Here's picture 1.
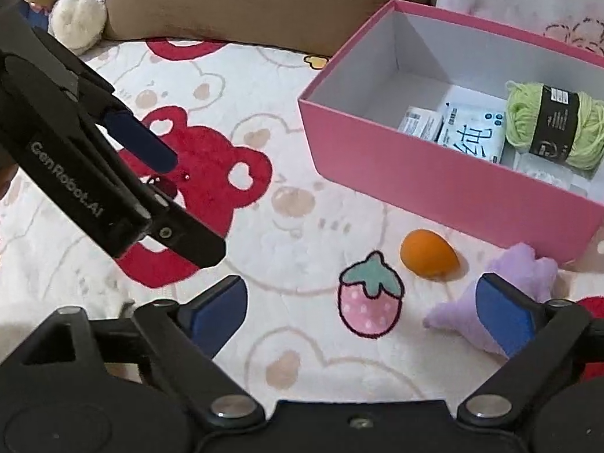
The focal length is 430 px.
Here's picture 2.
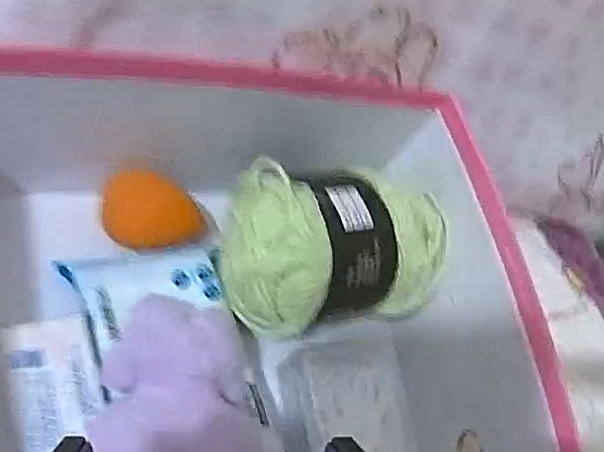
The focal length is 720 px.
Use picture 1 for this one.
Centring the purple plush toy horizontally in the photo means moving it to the left.
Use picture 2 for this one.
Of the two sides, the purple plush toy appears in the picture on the left.
